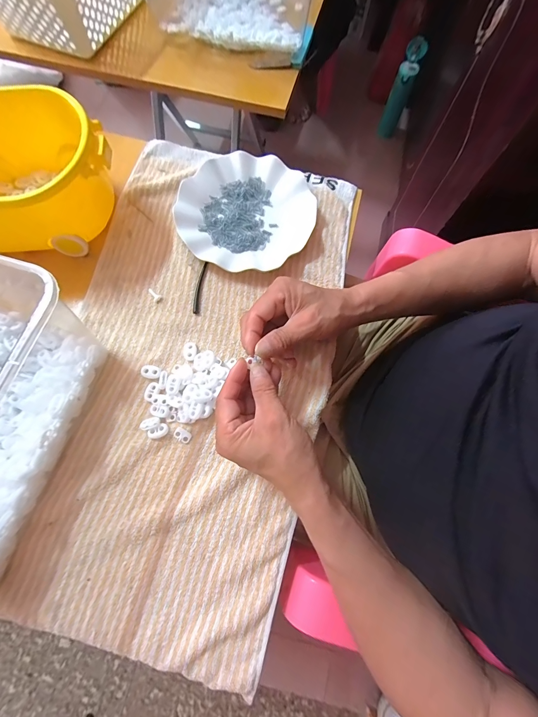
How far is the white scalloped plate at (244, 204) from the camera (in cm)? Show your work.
Edges: (173, 211), (317, 211)
Physical size ≈ 19.5 cm
Apparent size = 317 − 173 = 144 px
Focal length ≈ 300 px
Depth = focal length × physical size ÷ apparent size = 300 × 19.5 ÷ 144 = 40.6 cm
